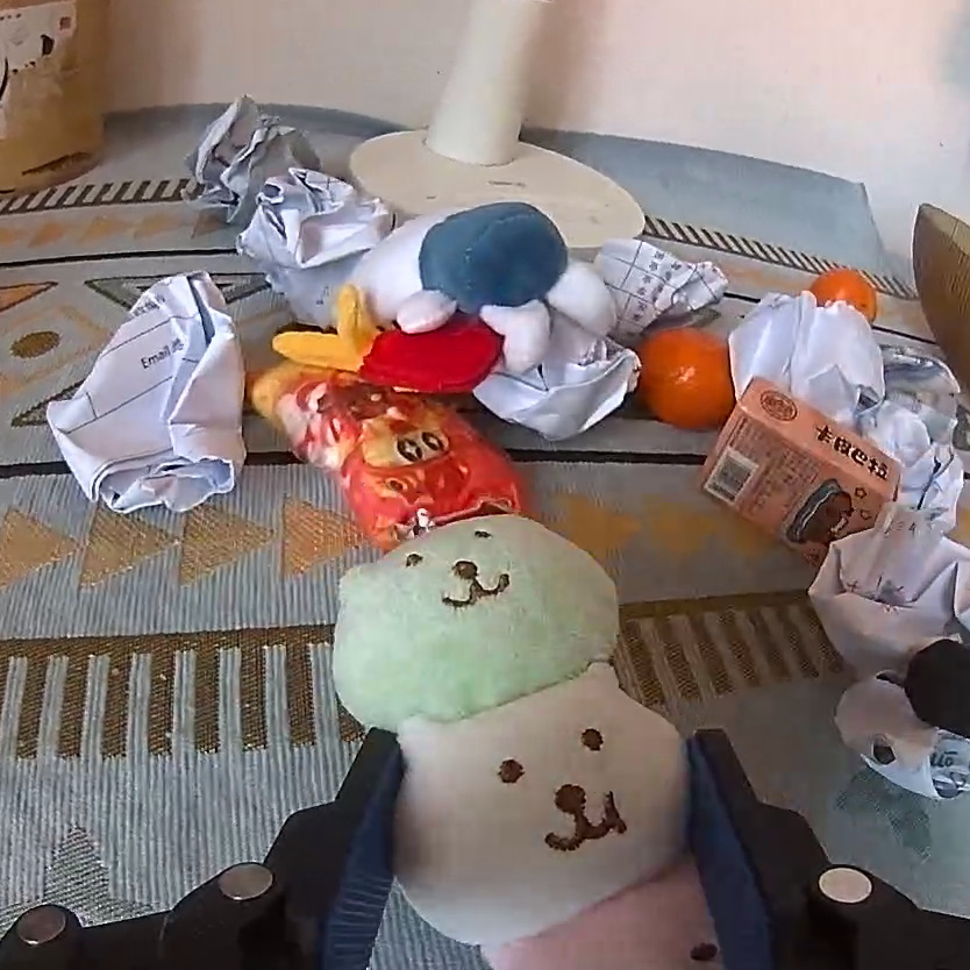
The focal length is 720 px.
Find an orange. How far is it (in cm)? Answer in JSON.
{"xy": [687, 386], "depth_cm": 23.7}
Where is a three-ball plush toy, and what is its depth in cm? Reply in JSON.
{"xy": [539, 817], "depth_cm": 9.9}
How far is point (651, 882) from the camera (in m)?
0.101
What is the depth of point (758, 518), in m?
0.227
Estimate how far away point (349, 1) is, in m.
0.309
